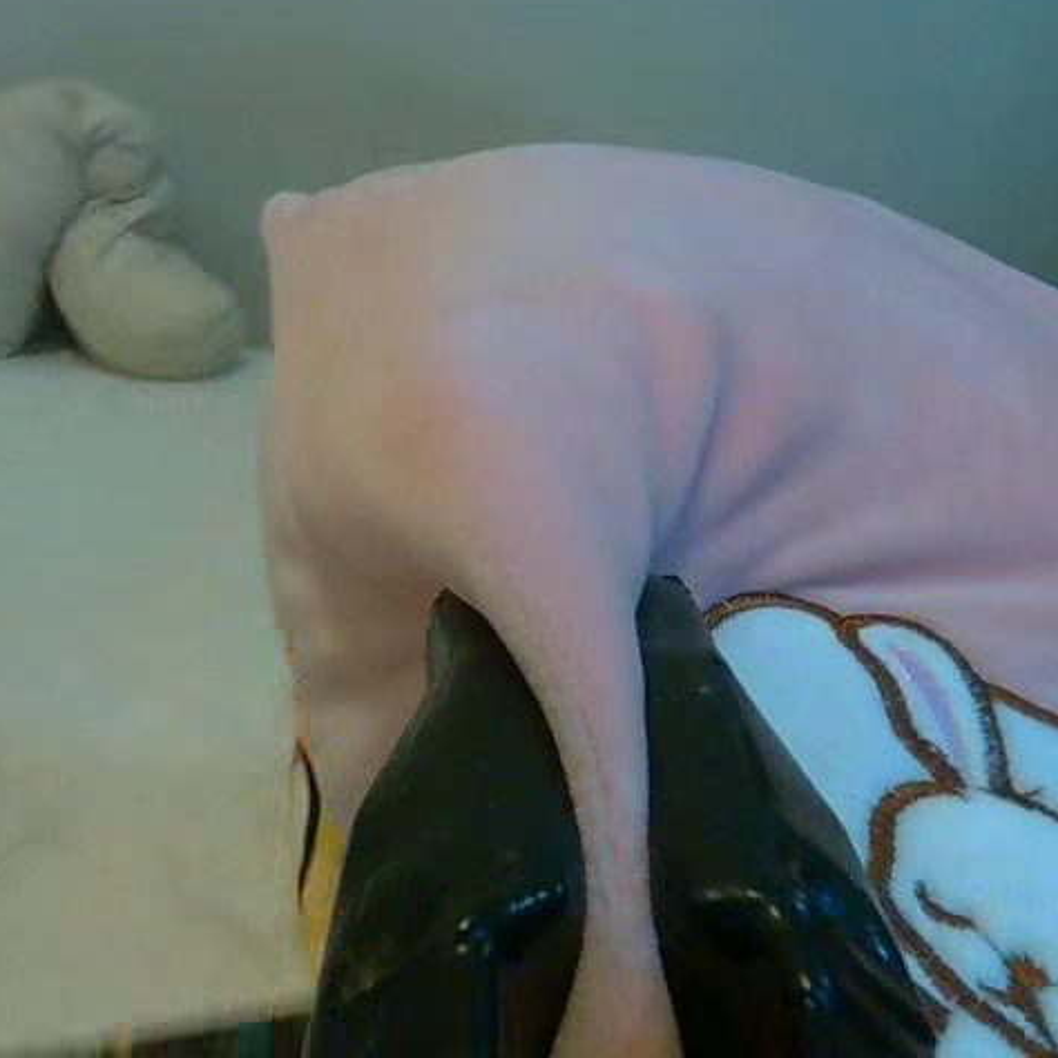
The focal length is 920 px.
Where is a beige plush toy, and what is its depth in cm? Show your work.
Pixel: (45, 177)
Edge pixels: (9, 354), (16, 89)
Apparent size = √((16 - 9)² + (354 - 89)²) = 265 px
True size ≈ 26.4 cm
Depth = focal length × true size / apparent size = 920 × 26.4 / 265 = 91.7 cm
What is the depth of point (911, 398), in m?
0.134
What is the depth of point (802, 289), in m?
0.136
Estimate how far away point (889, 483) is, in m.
0.127
